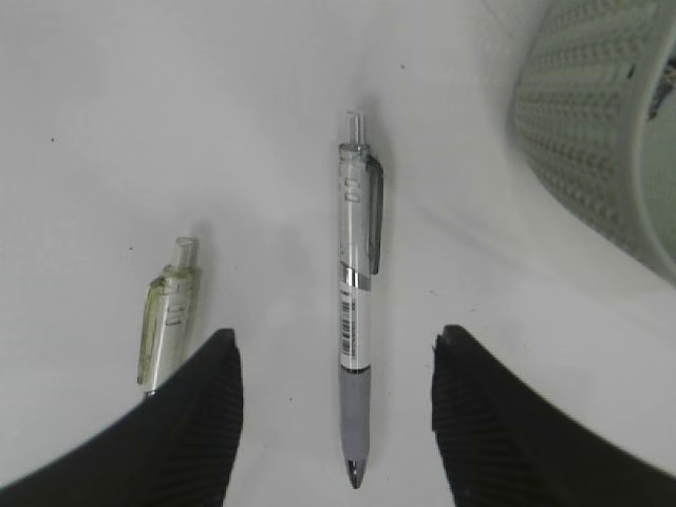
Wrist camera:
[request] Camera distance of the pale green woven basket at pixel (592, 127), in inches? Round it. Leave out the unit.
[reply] 4
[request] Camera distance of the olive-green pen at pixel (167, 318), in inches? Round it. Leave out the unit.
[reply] 7
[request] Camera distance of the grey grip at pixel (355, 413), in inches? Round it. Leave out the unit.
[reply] 8
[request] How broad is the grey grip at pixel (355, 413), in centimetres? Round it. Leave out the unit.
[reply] 1
